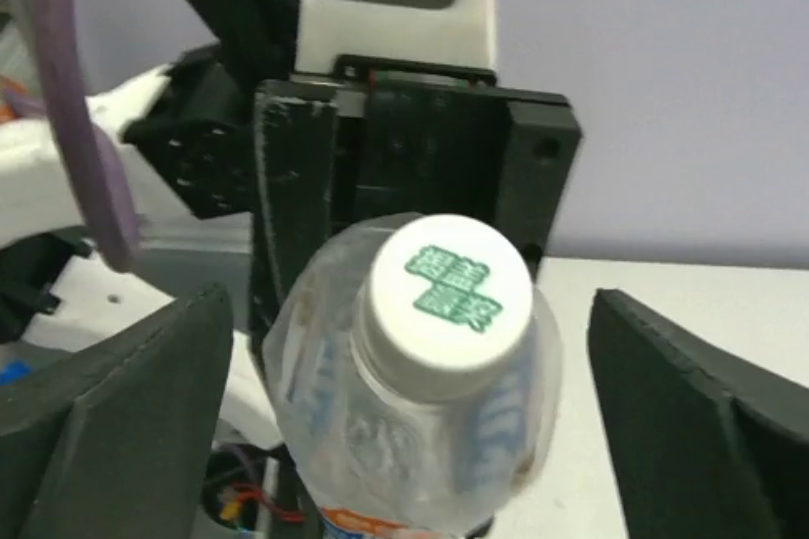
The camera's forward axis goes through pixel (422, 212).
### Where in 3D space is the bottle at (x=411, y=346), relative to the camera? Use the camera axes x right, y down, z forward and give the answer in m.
(-0.002, 0.023, 0.125)

